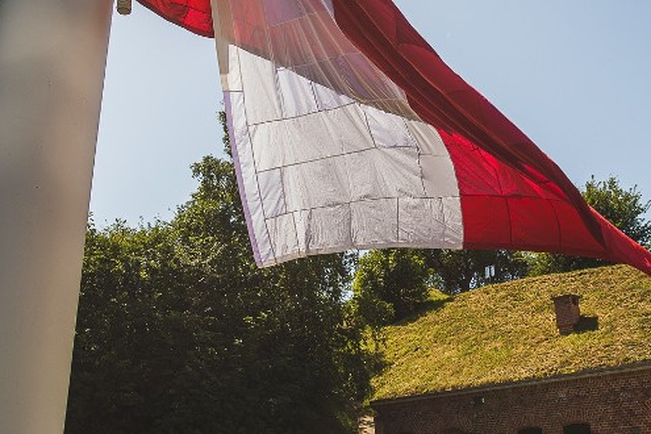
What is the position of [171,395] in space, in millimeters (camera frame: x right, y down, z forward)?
(-4664, 5455, 21490)

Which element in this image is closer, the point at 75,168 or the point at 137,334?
the point at 75,168

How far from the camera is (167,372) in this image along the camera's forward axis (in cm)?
2172

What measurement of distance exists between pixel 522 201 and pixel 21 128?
3.39m

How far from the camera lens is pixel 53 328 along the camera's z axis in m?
3.34

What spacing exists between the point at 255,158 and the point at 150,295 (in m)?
18.5

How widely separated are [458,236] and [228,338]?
59.5ft

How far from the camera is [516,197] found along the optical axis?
512cm

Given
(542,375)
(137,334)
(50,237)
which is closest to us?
(50,237)

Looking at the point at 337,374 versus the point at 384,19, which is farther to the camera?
the point at 337,374

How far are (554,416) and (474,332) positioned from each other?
18.8 ft

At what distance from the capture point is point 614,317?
20313 millimetres

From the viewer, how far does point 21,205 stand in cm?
338

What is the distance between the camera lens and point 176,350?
21892 mm

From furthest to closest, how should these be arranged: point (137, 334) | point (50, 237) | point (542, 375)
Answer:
1. point (137, 334)
2. point (542, 375)
3. point (50, 237)

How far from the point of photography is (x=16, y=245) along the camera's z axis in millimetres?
3320

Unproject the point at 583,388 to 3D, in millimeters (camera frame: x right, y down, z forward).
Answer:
(7033, 4687, 18234)

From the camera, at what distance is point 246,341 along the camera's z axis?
881 inches

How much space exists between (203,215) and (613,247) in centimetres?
2284

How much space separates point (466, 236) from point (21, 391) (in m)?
3.11

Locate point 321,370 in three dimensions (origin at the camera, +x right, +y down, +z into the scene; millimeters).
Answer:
(-108, 5231, 23548)

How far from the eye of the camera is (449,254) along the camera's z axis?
47930mm

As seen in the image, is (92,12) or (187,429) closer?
(92,12)
